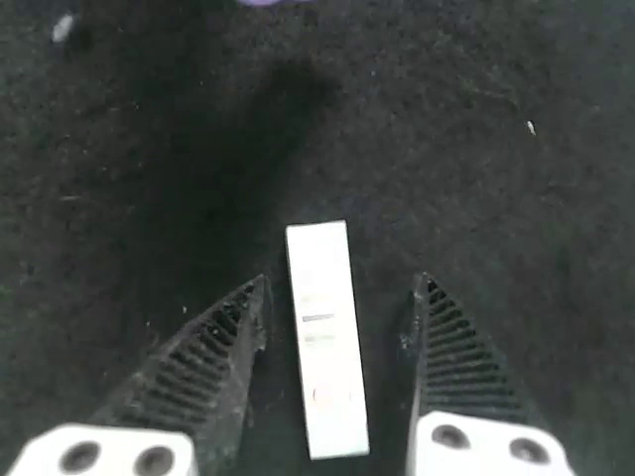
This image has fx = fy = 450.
Operator: The small white rectangular eraser at (323, 337) length? Reply in plain English.
Robot: The overall length of the small white rectangular eraser at (323, 337) works out to 63 millimetres.
Operator: When you look at this picture and think about how far things are from the camera, which would you say is nearer, the small white rectangular eraser at (323, 337) or the black cloth-covered table at (496, 119)? Reply in plain English.
Robot: For the small white rectangular eraser at (323, 337) versus the black cloth-covered table at (496, 119), closer to the camera is the small white rectangular eraser.
Operator: Do you know how wide the small white rectangular eraser at (323, 337) is? Reply in plain English.
Robot: For the small white rectangular eraser at (323, 337), the width is 17 millimetres.
